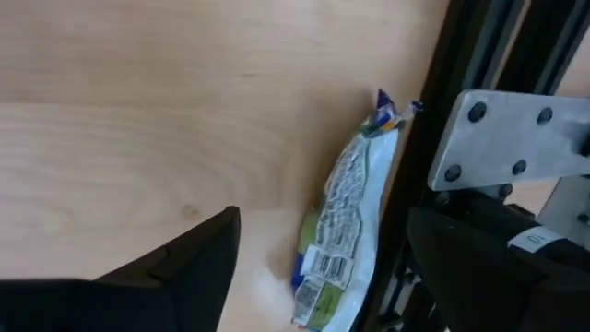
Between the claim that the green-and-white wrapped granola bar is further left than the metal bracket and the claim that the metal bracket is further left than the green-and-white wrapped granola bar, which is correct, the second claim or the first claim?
the first claim
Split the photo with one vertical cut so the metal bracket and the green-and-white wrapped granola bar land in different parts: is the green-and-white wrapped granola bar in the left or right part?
left
